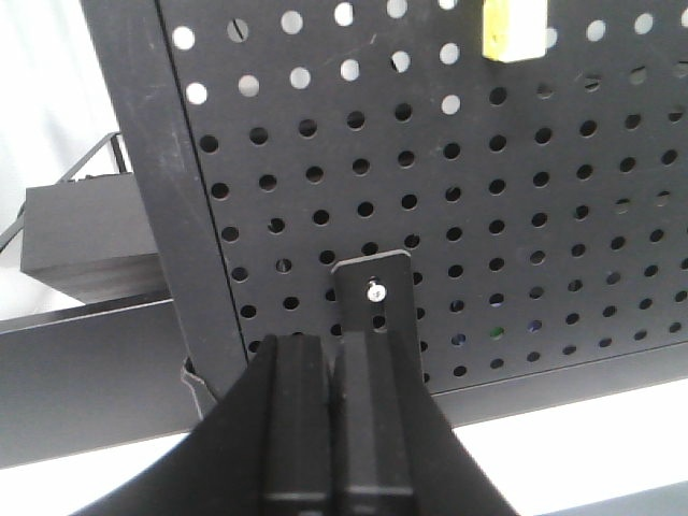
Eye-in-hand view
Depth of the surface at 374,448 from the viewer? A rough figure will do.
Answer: 7 centimetres.
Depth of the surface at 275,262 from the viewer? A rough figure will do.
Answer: 19 centimetres.
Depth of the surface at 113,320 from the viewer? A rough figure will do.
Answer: 22 centimetres.
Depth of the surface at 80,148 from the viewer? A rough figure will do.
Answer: 90 centimetres.
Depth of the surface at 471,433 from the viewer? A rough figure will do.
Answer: 23 centimetres.
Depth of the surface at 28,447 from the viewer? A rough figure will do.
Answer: 24 centimetres.
